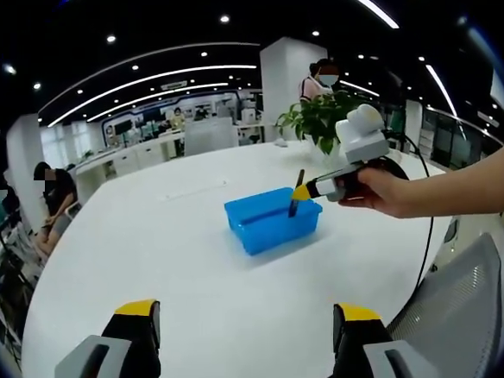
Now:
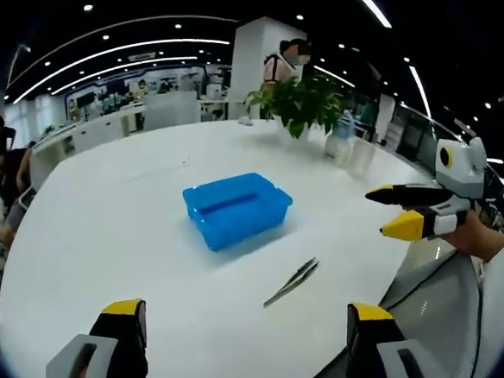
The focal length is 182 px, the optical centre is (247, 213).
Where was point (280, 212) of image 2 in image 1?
[312, 221]
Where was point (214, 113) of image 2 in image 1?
[251, 138]
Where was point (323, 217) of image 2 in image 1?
[354, 224]
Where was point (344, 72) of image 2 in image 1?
[369, 83]
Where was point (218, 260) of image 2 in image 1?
[254, 264]
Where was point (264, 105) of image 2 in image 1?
[295, 126]
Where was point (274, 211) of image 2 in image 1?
[307, 219]
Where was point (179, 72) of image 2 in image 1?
[212, 98]
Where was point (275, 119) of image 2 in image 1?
[307, 139]
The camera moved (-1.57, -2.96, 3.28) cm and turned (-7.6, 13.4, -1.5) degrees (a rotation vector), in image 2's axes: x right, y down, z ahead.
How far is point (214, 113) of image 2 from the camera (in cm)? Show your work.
Match in image 1: (251, 138)
Lens distortion: too large to triangulate
Estimated depth: about 355.9 cm
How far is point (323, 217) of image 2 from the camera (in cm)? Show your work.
Match in image 1: (354, 224)
Lens distortion: too large to triangulate
Estimated depth: about 38.5 cm
